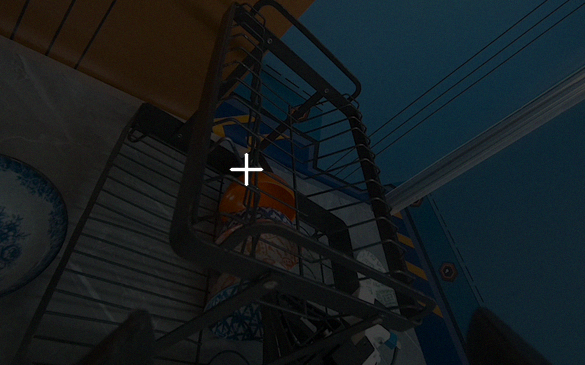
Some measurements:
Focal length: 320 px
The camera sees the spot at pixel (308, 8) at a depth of 18.1 in.
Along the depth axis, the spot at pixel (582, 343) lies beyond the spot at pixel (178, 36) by 5.6 in.
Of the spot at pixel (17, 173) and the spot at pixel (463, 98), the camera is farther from the spot at pixel (463, 98).
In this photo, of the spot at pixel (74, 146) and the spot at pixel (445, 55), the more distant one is the spot at pixel (445, 55).
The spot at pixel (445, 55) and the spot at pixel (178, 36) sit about 18.4 in from each other.
